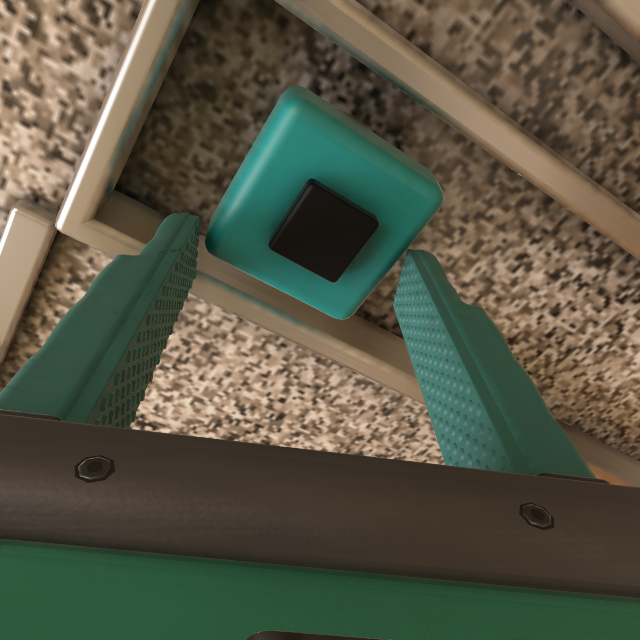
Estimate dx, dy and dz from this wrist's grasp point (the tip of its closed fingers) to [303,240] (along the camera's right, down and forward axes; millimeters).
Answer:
(2, -5, -21)

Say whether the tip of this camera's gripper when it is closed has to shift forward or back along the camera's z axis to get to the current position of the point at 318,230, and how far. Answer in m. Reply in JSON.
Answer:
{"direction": "back", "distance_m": 0.023}

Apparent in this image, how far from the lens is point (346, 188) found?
0.600 ft

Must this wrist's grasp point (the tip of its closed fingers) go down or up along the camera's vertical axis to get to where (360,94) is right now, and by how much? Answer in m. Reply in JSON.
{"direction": "up", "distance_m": 0.063}

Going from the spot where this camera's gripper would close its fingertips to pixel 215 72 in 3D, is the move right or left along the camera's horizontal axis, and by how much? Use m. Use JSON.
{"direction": "left", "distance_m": 0.031}

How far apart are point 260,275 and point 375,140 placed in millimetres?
61

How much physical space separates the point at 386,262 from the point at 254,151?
0.06 metres

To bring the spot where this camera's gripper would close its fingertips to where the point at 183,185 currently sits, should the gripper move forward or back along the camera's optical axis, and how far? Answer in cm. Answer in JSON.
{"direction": "forward", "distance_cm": 2.0}

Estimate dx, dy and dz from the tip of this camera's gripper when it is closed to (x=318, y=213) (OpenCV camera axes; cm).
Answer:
(0.7, -1.3, -2.7)

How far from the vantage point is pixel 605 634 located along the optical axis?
0.06 meters

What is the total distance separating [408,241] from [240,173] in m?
0.06

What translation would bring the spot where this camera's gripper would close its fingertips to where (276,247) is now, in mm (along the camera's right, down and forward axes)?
(-7, -3, -20)

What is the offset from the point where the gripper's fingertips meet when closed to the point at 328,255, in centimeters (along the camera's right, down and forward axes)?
(1.0, -0.1, -1.8)

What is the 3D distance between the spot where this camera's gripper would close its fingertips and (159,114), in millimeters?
78

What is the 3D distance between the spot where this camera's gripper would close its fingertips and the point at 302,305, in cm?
4.1

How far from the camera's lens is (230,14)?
19.2 cm

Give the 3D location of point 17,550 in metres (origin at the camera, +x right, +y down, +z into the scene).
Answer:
(-0.031, 0.024, 0.057)

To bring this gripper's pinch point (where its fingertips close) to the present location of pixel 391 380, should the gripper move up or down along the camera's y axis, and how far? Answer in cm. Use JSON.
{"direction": "down", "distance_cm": 4.9}

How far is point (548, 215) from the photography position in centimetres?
24.1

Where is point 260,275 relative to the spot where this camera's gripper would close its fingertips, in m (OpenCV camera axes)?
(-0.014, 0.005, -0.005)
